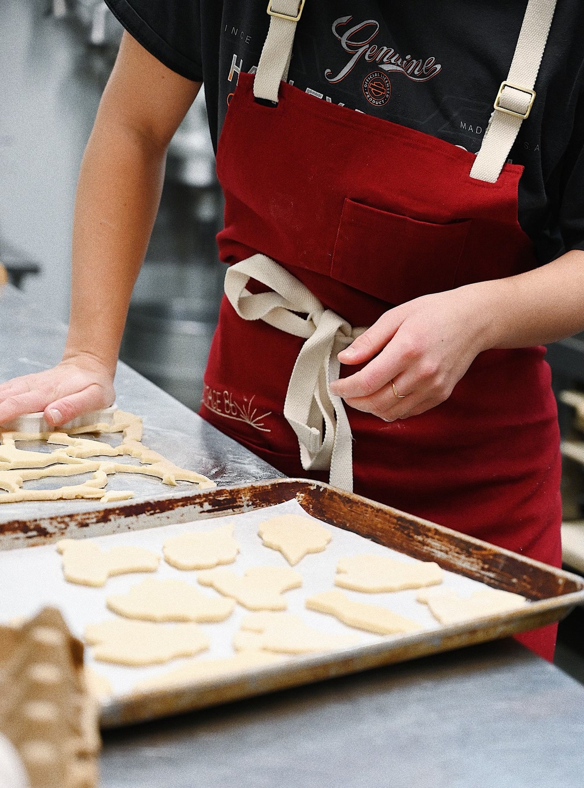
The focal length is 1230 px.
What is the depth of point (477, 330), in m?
1.08
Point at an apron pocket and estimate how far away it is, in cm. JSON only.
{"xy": [395, 254], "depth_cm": 117.6}
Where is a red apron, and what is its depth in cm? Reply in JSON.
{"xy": [366, 266], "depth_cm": 118.4}
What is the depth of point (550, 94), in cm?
113.5
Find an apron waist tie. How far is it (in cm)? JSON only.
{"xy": [310, 361], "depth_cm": 119.0}
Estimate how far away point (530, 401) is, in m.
1.28
